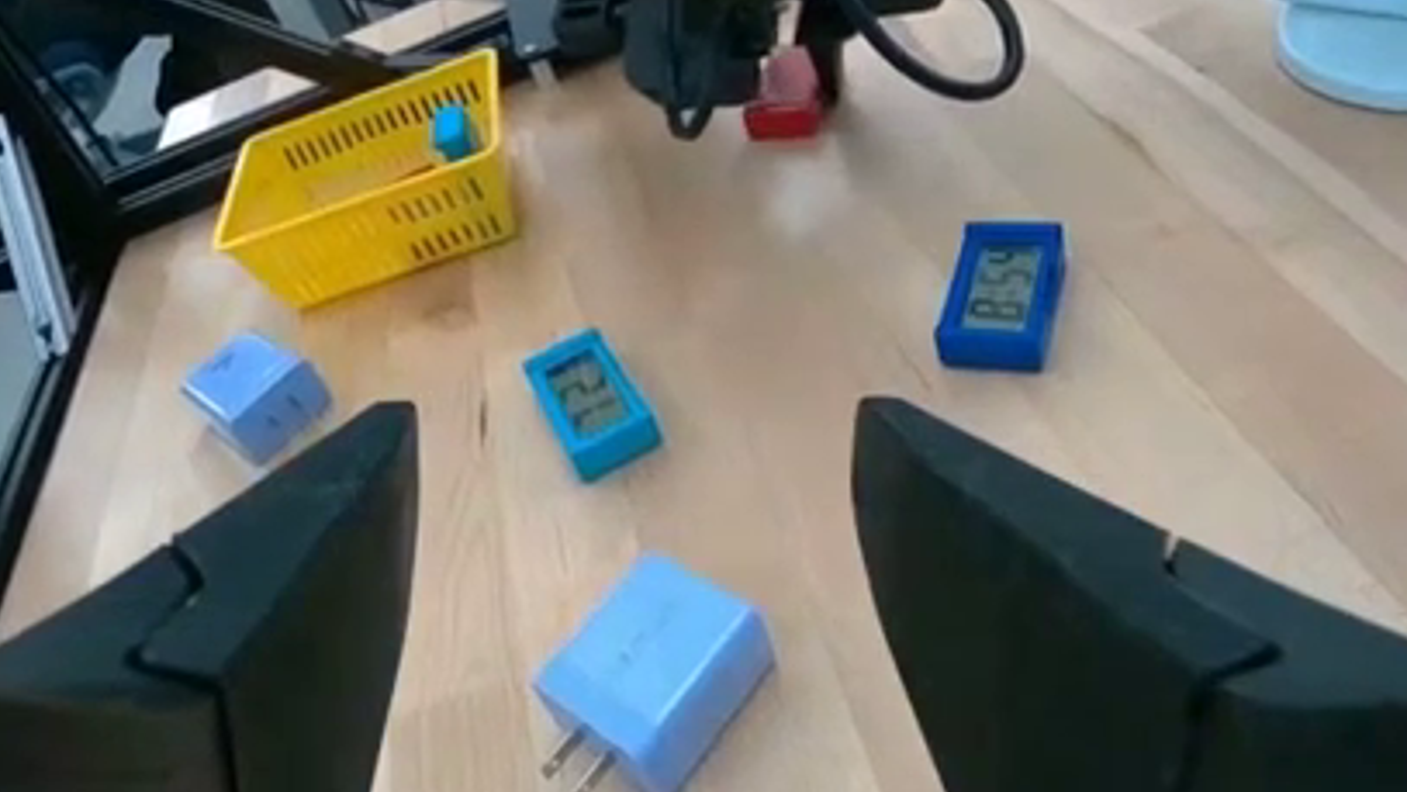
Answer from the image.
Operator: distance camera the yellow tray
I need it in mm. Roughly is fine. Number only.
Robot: 539
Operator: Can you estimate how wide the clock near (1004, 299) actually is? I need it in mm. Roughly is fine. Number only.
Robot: 35
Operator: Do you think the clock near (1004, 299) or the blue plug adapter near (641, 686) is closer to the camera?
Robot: blue plug adapter
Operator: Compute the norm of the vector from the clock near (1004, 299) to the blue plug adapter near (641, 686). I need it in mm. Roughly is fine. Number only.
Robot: 191
